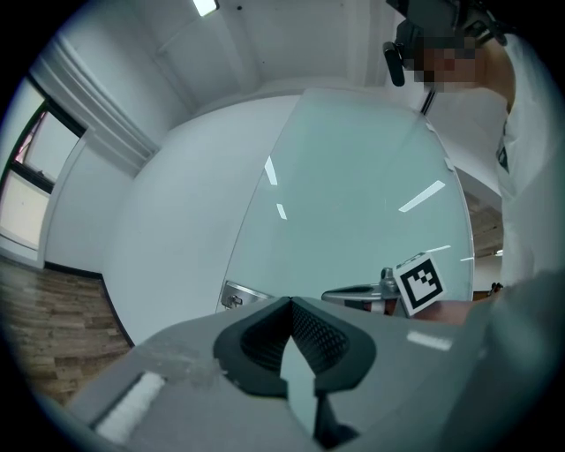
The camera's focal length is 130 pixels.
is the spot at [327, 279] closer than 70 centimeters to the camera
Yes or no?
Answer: yes
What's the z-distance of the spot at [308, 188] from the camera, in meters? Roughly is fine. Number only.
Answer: 0.42
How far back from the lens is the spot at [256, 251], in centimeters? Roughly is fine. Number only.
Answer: 39
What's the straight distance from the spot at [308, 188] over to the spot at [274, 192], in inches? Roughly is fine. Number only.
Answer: 4
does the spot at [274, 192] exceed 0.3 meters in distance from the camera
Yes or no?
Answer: yes
